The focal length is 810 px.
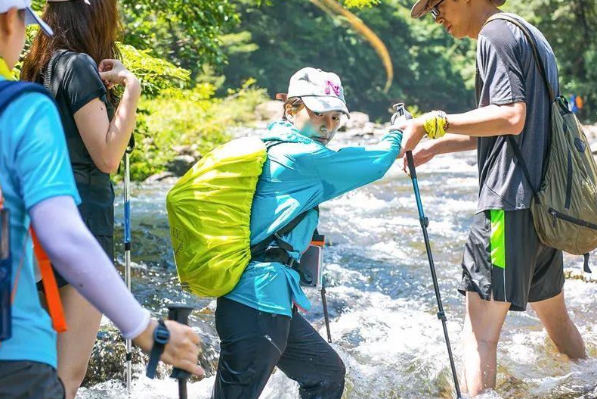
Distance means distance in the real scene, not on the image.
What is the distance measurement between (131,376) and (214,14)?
549 cm

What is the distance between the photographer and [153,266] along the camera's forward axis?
8.73 meters

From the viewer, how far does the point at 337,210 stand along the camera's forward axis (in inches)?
553

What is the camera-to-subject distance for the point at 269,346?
3457 mm

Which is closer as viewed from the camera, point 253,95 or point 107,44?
point 107,44

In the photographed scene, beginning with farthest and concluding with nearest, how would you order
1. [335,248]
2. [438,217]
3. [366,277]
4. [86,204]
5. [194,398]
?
[438,217], [335,248], [366,277], [194,398], [86,204]

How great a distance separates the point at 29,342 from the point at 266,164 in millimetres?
1768

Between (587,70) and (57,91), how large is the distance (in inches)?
1574

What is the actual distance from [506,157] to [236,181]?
4.40 ft

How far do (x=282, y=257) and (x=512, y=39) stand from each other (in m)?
1.49

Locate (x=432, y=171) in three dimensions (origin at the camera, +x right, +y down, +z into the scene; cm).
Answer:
(335, -70, 2009)

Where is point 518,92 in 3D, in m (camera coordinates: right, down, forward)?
(1.02, -0.50, 3.72)

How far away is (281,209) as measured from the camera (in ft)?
11.5

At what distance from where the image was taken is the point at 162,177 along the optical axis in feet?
55.2

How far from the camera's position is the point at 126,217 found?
4.41 metres

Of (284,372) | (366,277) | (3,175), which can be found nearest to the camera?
(3,175)

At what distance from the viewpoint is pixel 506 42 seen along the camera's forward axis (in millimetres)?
3759

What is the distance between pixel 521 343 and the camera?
18.5 feet

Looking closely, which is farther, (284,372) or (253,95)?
(253,95)

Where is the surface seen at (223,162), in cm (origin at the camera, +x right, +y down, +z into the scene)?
(-32, -16, 347)

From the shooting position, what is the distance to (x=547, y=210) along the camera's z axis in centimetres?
381

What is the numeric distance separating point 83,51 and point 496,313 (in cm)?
225

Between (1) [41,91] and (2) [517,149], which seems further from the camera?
(2) [517,149]
